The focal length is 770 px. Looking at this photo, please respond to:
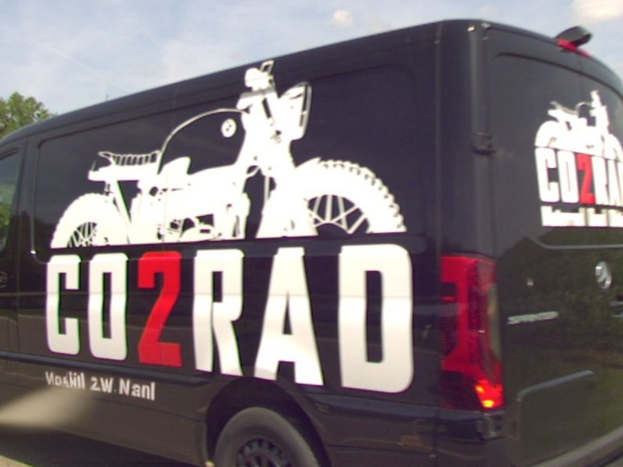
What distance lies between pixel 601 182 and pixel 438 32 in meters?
0.82

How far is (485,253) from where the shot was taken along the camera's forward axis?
2.74 metres

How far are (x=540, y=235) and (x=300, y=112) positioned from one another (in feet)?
4.12

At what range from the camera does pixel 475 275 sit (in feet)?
8.96

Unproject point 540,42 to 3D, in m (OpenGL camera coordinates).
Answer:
(0.81, 0.65, -2.70)

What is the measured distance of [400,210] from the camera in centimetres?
299

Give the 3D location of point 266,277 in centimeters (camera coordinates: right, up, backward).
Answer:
(-19, -19, -337)

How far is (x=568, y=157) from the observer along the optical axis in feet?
8.45

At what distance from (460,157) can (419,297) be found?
531 mm

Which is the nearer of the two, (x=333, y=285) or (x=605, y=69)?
(x=605, y=69)

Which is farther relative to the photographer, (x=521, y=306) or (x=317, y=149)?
(x=317, y=149)

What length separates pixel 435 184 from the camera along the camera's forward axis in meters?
2.93

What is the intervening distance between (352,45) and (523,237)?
110 cm

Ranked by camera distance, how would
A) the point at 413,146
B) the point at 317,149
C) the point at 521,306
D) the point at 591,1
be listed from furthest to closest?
the point at 317,149 > the point at 413,146 > the point at 521,306 > the point at 591,1

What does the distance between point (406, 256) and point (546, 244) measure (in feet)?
1.83

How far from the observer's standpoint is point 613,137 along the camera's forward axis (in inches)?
96.6

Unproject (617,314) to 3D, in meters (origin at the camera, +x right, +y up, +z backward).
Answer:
(0.96, -0.25, -2.41)

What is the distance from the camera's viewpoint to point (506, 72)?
2.75 metres

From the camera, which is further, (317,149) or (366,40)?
(317,149)

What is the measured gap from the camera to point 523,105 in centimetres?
268

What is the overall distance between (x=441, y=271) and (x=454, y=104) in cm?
62

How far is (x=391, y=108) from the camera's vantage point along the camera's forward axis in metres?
3.06

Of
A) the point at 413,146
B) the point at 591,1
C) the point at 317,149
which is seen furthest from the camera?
the point at 317,149
